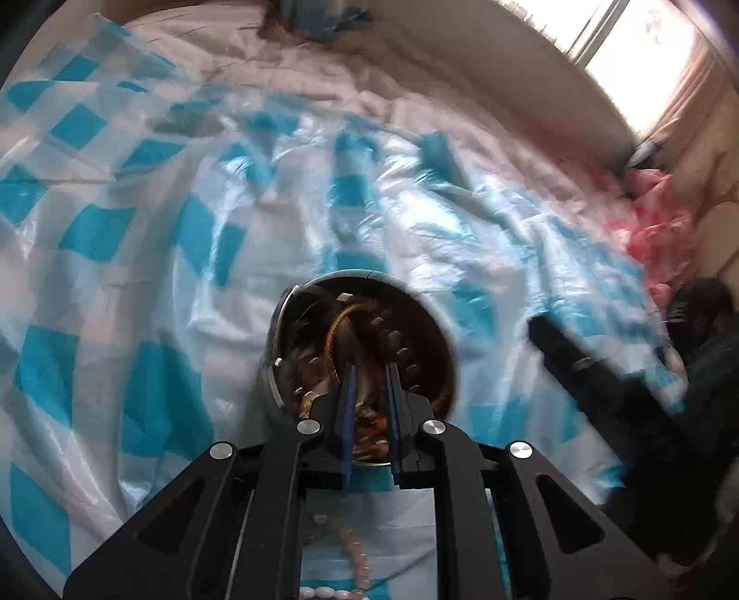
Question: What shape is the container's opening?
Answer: The container's opening is round.

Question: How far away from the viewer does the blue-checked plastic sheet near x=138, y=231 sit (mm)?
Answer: 144 mm

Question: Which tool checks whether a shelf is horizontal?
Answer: A spirit level

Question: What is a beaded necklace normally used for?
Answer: It is worn around the neck as jewelry.

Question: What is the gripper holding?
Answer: Nothing clearly visible

